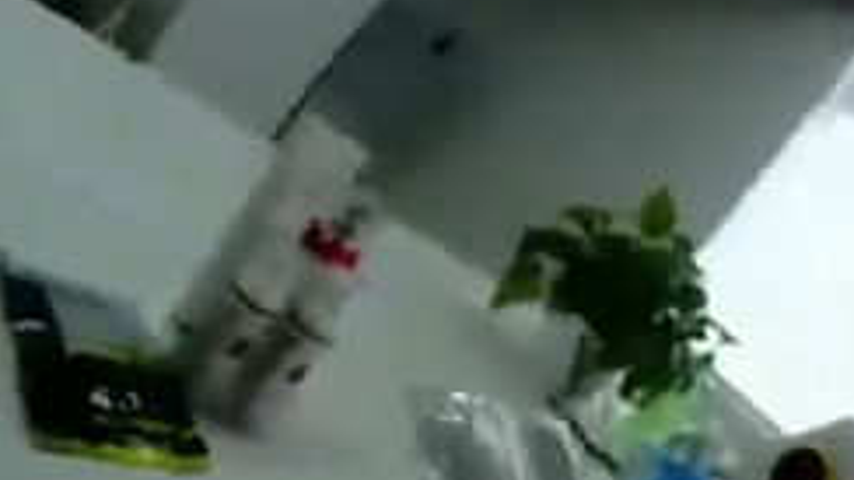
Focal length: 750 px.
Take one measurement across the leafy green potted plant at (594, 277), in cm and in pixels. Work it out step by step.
Actual span: about 37.6 cm
Opposite edges: (568, 208), (642, 405)
Span in the image = sqrt((642 - 568)^2 + (405 - 208)^2) = 210 px
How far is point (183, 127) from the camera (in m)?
0.970
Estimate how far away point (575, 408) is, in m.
1.162
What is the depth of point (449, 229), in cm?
322.4
